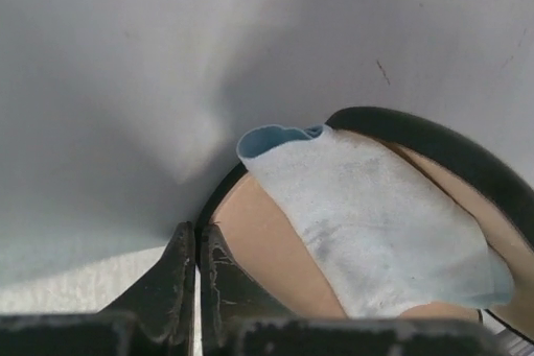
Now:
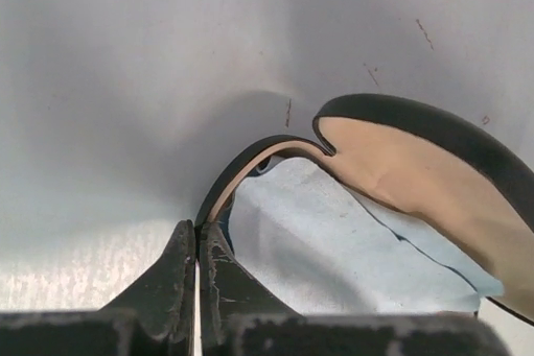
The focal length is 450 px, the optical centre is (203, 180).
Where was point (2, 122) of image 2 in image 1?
out of view
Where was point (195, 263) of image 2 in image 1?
on the gripper
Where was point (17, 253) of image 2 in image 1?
out of view
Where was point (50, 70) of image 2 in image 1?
out of view
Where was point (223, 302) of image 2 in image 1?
on the gripper
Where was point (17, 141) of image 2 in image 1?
out of view
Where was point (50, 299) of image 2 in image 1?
out of view
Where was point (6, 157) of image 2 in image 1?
out of view
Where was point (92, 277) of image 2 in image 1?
out of view
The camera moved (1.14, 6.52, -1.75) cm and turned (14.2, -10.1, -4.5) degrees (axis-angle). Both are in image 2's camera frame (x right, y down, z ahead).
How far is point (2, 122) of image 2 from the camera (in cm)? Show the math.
Same point in image 1: out of view, so can't triangulate
Depth by eye ~ 13.1 cm
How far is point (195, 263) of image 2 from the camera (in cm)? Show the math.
Same point in image 1: it moves with the camera, so can't triangulate
Depth by eye ~ 11.4 cm
